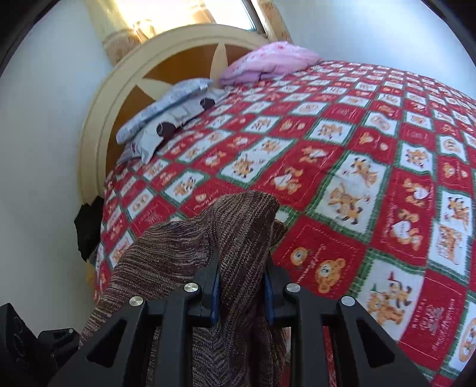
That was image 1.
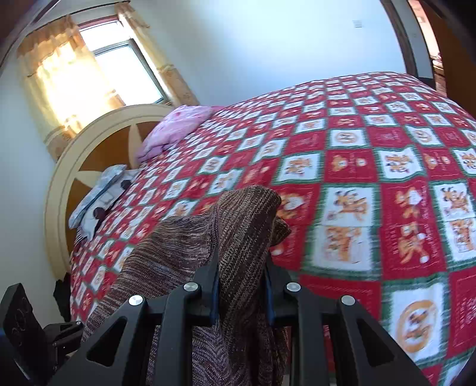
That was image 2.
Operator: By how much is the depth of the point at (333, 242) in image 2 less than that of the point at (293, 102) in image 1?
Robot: 27.5 cm
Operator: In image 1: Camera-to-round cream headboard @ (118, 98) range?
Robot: 68.7 cm
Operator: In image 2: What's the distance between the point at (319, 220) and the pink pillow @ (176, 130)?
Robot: 112.9 cm
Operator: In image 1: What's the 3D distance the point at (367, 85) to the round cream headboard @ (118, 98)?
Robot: 112.7 cm
